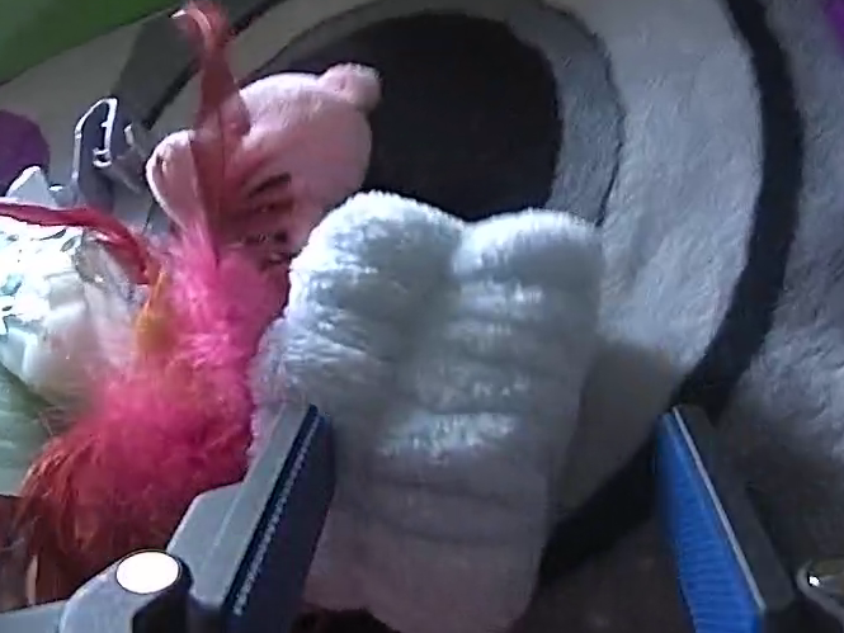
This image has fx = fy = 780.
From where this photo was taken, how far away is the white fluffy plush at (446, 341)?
The white fluffy plush at (446, 341) has a depth from the camera of 4.8 in.

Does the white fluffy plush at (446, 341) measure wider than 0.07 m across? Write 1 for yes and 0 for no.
0

